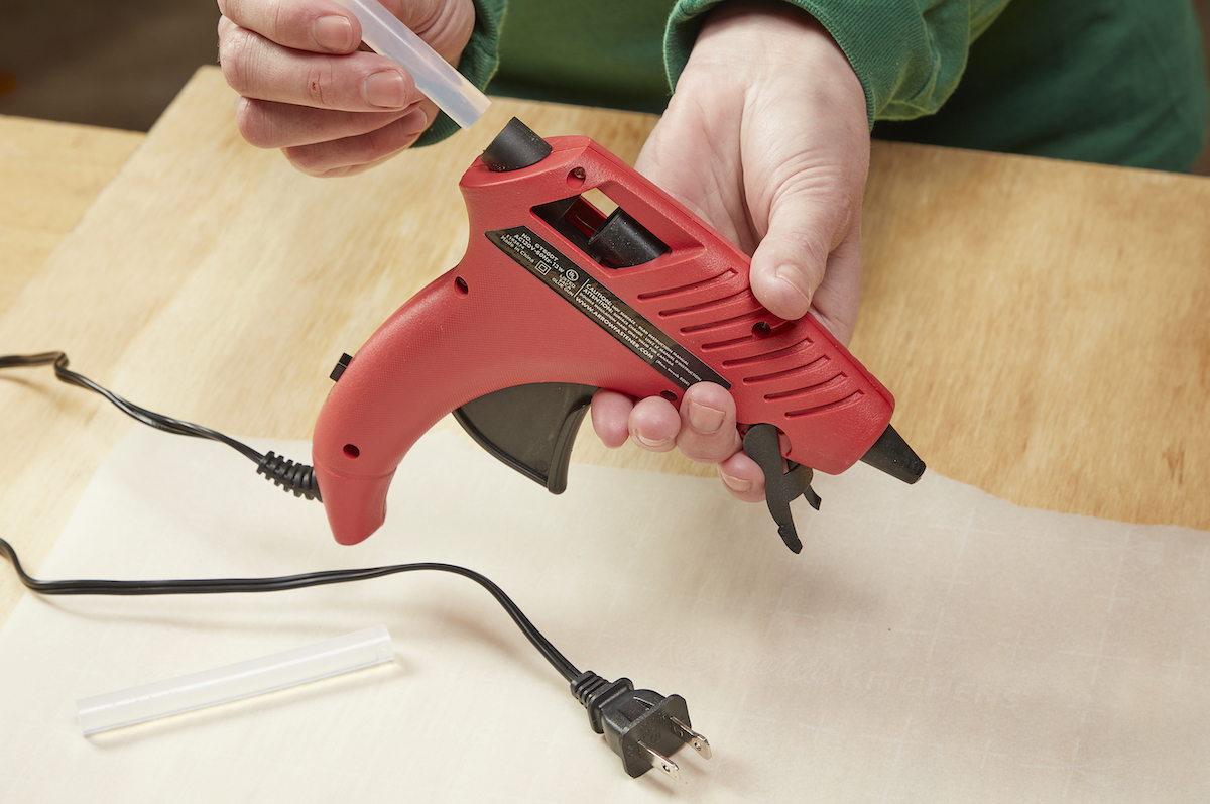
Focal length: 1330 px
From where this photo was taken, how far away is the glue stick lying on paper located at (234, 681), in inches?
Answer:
It's 16.7 inches away.
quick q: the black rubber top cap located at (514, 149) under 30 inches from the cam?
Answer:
yes
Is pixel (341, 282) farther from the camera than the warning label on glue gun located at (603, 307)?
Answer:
yes
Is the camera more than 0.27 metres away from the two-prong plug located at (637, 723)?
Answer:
yes
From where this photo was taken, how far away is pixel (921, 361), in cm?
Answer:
I'd say 50.4 centimetres.
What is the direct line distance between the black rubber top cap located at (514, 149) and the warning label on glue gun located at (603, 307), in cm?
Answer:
I'd say 5.2 centimetres.
